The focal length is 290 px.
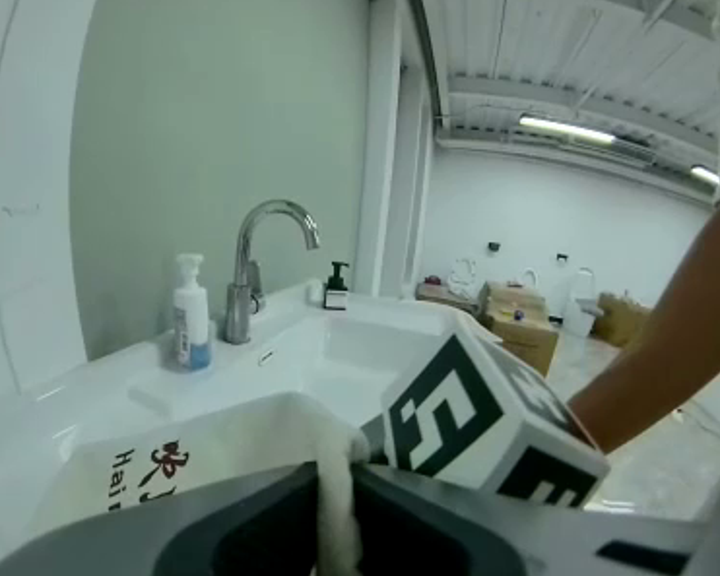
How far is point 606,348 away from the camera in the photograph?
3.287 m

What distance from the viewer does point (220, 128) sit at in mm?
647

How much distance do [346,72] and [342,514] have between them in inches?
69.44

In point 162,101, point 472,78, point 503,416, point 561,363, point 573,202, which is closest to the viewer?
point 503,416

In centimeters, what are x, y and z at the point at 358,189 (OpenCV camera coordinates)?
(-0.7, -60.4, 175.6)

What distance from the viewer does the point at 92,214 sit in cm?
37.8

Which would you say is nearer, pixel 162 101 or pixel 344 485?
pixel 344 485

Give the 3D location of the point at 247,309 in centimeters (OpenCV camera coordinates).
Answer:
(-20.9, 3.8, 51.7)

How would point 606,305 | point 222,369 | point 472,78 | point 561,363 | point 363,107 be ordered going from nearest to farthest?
point 222,369, point 363,107, point 561,363, point 472,78, point 606,305

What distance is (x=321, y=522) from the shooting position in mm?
83

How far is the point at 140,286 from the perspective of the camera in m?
0.492

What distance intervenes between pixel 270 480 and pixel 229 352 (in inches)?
17.43

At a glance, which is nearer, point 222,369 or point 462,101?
point 222,369

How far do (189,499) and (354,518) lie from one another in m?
0.055

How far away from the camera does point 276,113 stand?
2.845 feet

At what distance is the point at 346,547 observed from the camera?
0.256ft

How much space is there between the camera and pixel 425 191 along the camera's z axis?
3775mm

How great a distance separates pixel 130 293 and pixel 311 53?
1.119 meters

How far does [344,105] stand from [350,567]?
1.679m

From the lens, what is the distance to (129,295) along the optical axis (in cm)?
46.6

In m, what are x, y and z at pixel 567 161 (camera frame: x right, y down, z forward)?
(3.156, -1.962, 3.888)

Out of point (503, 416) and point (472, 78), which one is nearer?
point (503, 416)

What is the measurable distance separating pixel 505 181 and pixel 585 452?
5042 millimetres
